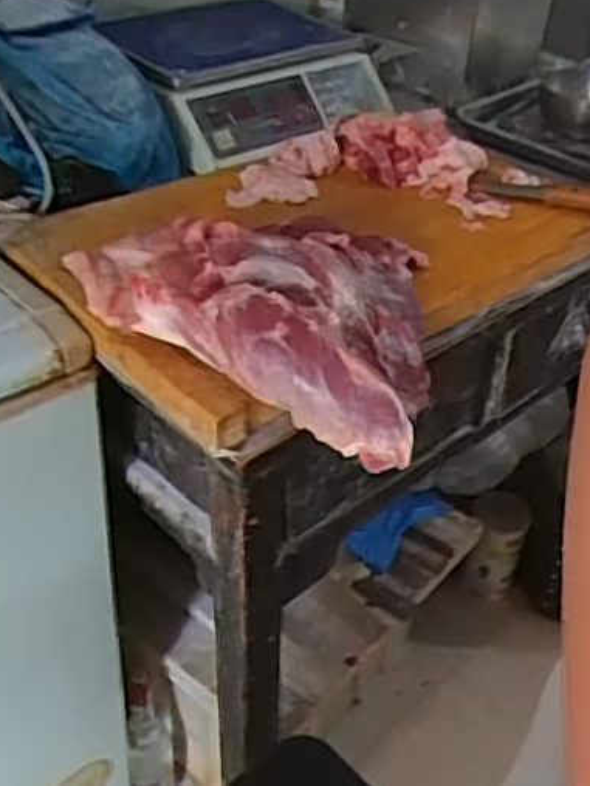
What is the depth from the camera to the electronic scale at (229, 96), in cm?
116.3
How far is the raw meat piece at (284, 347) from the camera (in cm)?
78.3
